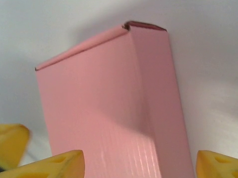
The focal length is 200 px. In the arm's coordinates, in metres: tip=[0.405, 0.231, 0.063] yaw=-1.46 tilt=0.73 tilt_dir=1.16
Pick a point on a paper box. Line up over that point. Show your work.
Paper box: at (110, 115)
Going straight down, the gripper lands at: (152, 151)
Error right in the image ≈ -0.028 m
Error up in the image ≈ 0.015 m
Image right, in the arm's axes = (cos(yaw), sin(yaw)) = (cos(-1.46), sin(-1.46)) = (0.111, -0.994)
Image up, in the arm's axes = (-sin(yaw), cos(yaw)) = (0.994, 0.111)
Move = error right × image right + error up × image up = -0.028 × (0.111, -0.994) + 0.015 × (0.994, 0.111) = (0.012, 0.029) m
Target = tip + move = (0.405, 0.231) + (0.012, 0.029) = (0.417, 0.260) m
Distance to move = √(0.012² + 0.029²) = 0.031 m
Lined up before moving (within 0.02 m)? 0.031 ≥ 0.02, so no
